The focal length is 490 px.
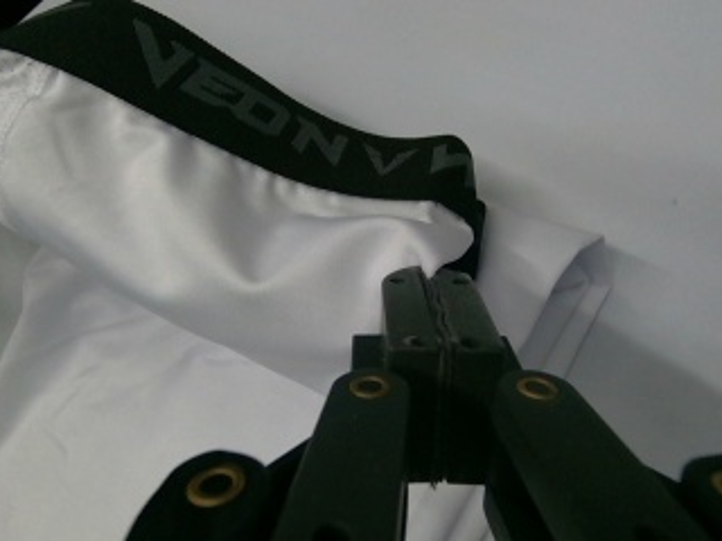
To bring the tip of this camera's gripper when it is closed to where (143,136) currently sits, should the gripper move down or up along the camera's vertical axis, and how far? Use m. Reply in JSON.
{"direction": "up", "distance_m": 0.044}

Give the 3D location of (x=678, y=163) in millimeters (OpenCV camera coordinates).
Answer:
(98, -33, 147)

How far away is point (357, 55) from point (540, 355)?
0.566 ft

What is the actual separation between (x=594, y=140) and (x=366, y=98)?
0.335ft

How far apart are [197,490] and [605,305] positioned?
4.82 inches

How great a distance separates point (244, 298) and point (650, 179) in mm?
127

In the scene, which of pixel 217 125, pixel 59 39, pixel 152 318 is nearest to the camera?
pixel 59 39

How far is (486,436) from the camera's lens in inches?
2.98

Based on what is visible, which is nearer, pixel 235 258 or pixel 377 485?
pixel 377 485

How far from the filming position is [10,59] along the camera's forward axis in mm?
114

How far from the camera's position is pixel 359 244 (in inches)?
5.04

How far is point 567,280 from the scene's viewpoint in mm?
144

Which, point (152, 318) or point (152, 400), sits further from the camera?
point (152, 318)

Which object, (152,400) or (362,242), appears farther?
(152,400)

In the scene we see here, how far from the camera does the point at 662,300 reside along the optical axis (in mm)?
132

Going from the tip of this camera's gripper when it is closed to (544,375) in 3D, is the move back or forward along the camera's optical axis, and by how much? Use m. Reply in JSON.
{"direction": "back", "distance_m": 0.040}

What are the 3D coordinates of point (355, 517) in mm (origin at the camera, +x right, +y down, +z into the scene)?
(-1, 24, 48)

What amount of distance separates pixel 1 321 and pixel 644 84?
32.1cm

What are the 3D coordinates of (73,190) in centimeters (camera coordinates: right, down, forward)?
(-7.8, -2.2, 13.4)

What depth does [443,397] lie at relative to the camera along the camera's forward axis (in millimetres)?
76

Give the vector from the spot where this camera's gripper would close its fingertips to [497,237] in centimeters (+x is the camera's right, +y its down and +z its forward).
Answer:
(2.7, -1.6, 2.7)

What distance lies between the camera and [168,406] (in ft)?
0.625

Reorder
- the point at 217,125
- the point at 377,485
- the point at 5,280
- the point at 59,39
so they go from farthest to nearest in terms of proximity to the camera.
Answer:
the point at 5,280 > the point at 217,125 > the point at 59,39 > the point at 377,485

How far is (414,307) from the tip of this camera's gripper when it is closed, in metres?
0.024

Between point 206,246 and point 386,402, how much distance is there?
8.3 cm

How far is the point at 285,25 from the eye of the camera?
0.279m

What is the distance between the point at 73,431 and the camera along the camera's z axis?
205 mm
